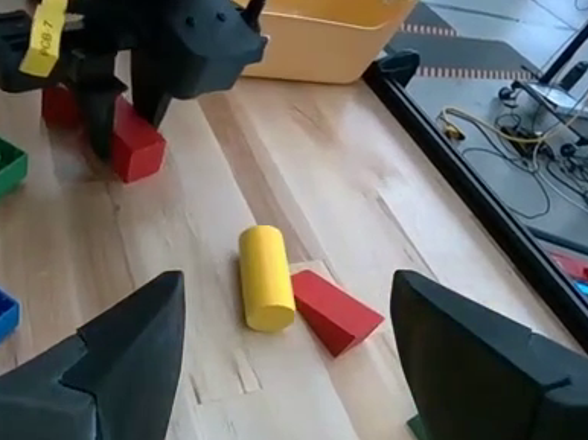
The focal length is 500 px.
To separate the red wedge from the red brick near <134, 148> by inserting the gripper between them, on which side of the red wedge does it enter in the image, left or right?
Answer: left
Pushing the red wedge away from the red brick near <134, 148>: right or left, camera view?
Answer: right
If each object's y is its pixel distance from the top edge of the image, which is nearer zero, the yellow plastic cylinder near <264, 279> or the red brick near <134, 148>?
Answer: the red brick
